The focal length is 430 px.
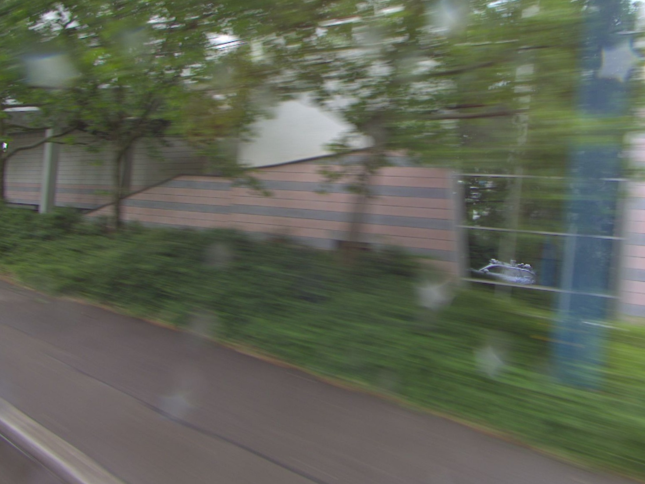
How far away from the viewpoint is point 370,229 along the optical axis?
1158 cm

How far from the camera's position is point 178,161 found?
20.2m

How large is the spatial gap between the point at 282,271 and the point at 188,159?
49.7 feet

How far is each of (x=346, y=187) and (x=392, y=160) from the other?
1448 mm

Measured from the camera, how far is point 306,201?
40.8ft

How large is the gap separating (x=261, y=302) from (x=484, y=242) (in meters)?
7.15

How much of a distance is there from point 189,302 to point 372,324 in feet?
8.55

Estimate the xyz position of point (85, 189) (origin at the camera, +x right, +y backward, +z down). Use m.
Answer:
(-12.84, -24.65, -2.72)

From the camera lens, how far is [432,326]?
444 centimetres

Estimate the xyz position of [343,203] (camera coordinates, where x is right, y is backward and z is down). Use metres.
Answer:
(0.61, -11.94, -1.02)

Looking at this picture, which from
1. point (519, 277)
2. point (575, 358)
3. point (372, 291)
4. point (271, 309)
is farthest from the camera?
point (519, 277)

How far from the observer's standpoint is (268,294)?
18.7ft

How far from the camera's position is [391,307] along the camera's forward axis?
16.3ft

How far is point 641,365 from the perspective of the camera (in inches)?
171

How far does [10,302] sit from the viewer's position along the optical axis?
260 inches

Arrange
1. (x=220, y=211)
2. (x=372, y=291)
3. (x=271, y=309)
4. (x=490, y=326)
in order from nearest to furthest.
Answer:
(x=490, y=326), (x=271, y=309), (x=372, y=291), (x=220, y=211)

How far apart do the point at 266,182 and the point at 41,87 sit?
229 inches

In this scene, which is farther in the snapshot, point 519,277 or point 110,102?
point 519,277

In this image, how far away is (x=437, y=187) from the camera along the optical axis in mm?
10909

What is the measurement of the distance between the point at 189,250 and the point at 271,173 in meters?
6.50

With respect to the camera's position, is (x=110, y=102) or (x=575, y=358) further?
(x=110, y=102)

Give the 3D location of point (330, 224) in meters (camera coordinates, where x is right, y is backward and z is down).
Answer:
(0.25, -12.08, -0.47)

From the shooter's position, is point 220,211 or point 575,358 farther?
point 220,211
